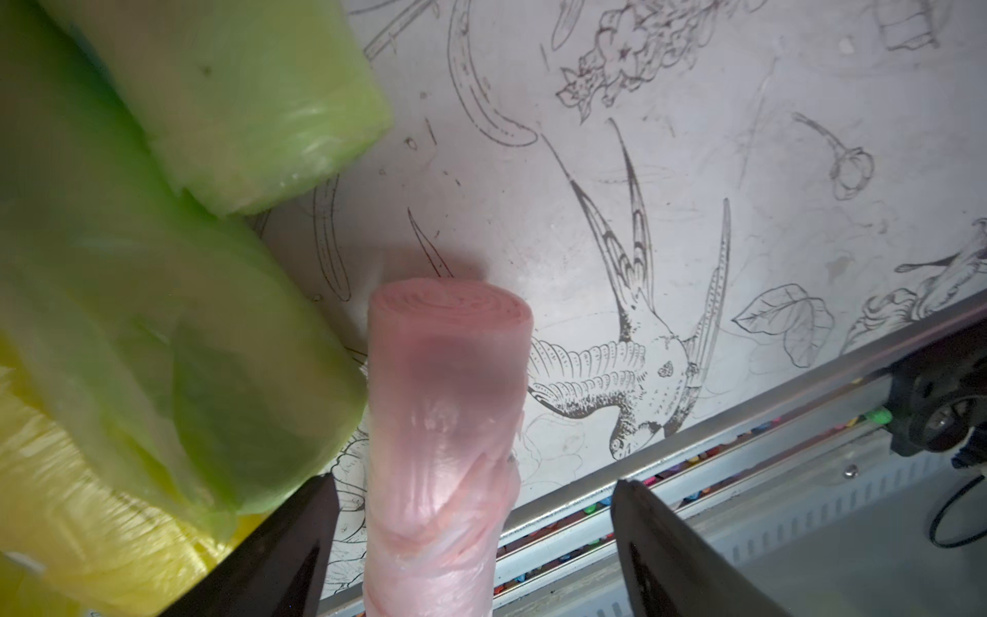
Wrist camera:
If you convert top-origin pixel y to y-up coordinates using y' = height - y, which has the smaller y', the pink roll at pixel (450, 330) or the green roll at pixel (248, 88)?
the pink roll

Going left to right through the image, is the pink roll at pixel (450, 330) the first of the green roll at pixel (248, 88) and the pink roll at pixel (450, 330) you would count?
no

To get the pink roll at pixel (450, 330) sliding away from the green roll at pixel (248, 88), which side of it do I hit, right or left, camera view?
left

